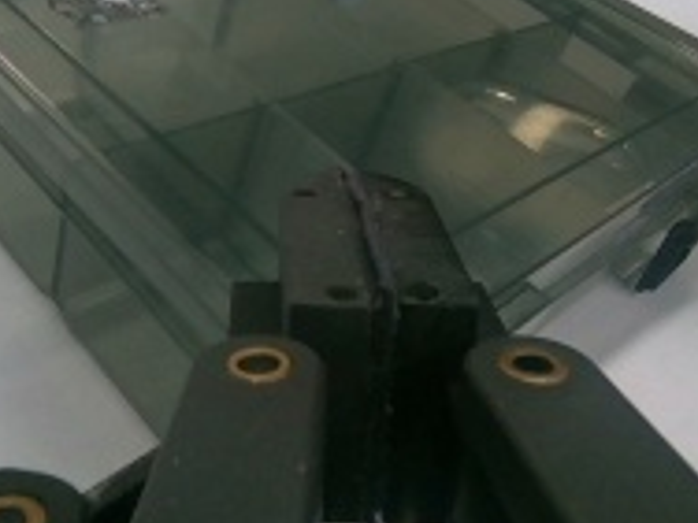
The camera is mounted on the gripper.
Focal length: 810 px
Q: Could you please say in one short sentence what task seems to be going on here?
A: A gripper appears to be reaching toward or handling a clear box with compartments.
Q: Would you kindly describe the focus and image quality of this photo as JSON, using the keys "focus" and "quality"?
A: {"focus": "soft, somewhat blurry", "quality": "low"}
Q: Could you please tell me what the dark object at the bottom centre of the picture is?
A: A black gripper
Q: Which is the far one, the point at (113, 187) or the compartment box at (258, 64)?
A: the compartment box at (258, 64)
